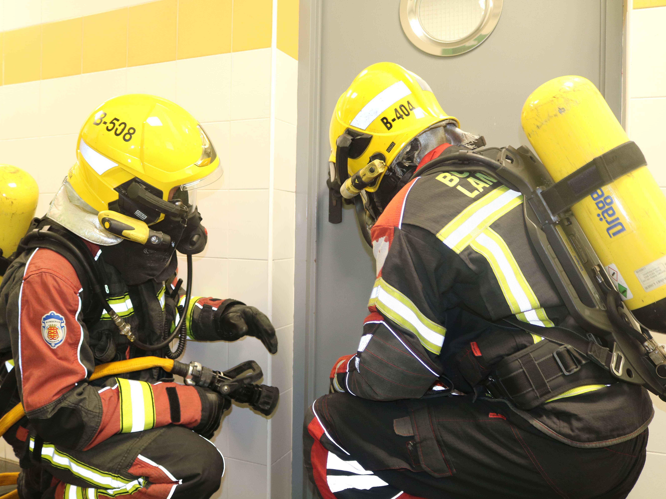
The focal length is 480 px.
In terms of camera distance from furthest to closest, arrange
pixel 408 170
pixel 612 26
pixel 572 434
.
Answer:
pixel 612 26 > pixel 408 170 > pixel 572 434

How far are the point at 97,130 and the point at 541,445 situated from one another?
1537mm

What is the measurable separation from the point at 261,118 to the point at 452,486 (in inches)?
62.4

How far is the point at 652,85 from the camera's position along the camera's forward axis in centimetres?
177

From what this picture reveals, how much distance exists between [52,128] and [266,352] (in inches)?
66.1

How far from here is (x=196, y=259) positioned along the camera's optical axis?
2.27m

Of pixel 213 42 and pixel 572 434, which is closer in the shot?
pixel 572 434

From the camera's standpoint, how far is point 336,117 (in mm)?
1734

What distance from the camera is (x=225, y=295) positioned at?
2.21m

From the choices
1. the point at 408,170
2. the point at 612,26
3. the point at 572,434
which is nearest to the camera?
the point at 572,434

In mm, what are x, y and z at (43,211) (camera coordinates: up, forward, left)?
(209, 2596, 1592)

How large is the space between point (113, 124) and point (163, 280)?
0.55 meters

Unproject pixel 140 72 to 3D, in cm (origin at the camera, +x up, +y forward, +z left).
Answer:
(87, 232, 94)

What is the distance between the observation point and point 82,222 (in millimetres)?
1474

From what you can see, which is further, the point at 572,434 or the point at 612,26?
the point at 612,26

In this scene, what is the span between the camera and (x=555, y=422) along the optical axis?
3.74ft

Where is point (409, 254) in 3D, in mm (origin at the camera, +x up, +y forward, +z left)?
(-12, 1221, -193)

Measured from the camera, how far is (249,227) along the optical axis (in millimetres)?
2136

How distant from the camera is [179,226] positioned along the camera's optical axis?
1565mm

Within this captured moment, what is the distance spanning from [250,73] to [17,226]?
43.7 inches

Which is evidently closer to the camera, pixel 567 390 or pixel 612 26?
pixel 567 390

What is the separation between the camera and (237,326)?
188cm

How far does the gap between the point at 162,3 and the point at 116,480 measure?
2.04 metres
